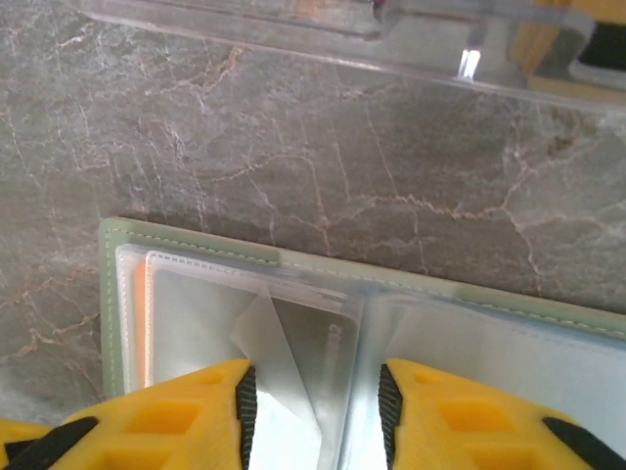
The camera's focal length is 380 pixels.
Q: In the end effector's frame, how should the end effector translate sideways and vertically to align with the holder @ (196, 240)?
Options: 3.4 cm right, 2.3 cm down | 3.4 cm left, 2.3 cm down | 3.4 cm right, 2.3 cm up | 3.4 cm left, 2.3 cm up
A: 3.4 cm left, 2.3 cm up
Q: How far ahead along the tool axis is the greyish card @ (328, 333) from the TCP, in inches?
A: 0.5 in
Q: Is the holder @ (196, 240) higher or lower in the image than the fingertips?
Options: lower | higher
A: higher
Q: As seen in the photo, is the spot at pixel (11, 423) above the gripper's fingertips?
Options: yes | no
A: no
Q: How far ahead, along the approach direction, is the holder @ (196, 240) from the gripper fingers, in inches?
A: 1.1 in
